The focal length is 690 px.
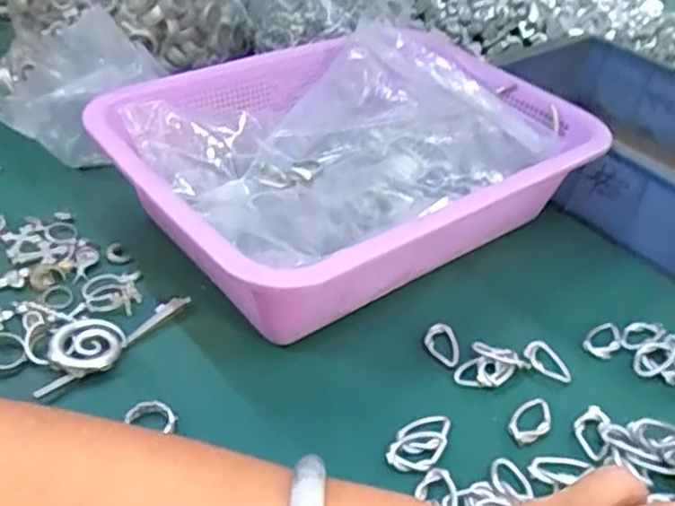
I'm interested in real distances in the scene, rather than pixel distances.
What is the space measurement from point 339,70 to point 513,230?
17.6cm

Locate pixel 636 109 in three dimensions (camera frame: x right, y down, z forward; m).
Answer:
(0.268, -0.129, 0.619)

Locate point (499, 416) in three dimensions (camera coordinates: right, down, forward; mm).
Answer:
(87, 88, 373)

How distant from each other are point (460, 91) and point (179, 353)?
0.806ft

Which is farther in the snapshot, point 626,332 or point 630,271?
point 630,271

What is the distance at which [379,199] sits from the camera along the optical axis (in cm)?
44.3

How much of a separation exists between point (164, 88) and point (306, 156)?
0.352 feet

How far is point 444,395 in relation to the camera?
1.260ft

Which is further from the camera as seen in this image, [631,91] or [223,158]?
[631,91]

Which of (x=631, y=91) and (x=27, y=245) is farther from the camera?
(x=631, y=91)

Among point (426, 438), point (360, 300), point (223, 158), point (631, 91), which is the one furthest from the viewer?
point (631, 91)

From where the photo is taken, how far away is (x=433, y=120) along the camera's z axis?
48.5 cm

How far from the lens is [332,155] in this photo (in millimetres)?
491

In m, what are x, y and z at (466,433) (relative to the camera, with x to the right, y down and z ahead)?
(0.068, 0.095, 0.363)

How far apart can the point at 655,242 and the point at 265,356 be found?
0.284 meters

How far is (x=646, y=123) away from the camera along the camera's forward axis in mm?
617

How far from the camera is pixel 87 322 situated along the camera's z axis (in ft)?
1.285

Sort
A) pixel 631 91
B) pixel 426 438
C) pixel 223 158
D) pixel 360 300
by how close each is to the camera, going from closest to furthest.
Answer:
1. pixel 426 438
2. pixel 360 300
3. pixel 223 158
4. pixel 631 91

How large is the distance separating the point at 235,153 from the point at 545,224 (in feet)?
0.764

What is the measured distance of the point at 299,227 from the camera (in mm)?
434

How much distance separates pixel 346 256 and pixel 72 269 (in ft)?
0.618

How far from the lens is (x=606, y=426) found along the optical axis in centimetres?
37.1

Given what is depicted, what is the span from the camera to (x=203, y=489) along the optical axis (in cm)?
20.7
